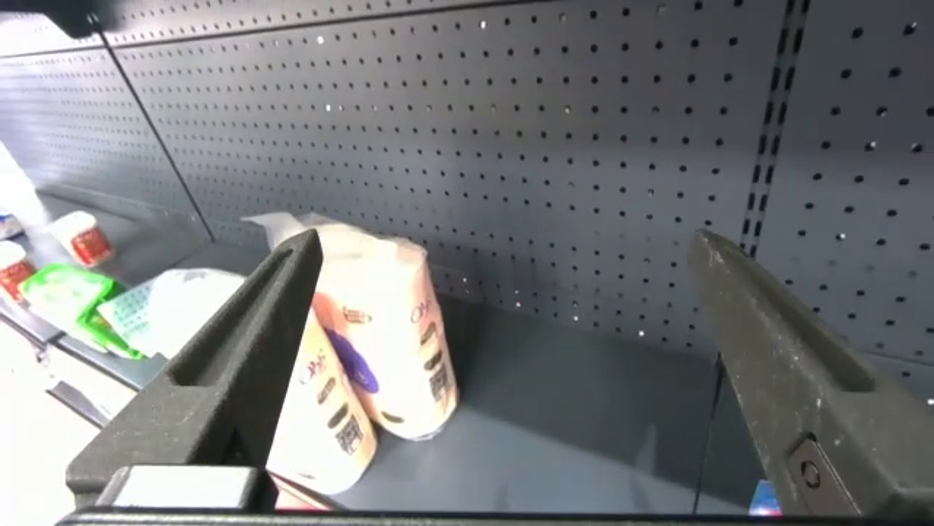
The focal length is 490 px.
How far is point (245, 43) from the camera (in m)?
0.584
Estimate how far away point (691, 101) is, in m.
0.382
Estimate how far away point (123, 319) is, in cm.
37.8
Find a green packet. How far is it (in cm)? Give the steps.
Pixel: (66, 290)
Endpoints: (74, 336), (100, 275)
Size in the image = √((100 - 74)² + (336 - 275)²) = 66 px
Actual size ≈ 8.6 cm
Depth = focal length · actual size / size in the image = 490 · 8.6 / 66 = 63.8 cm
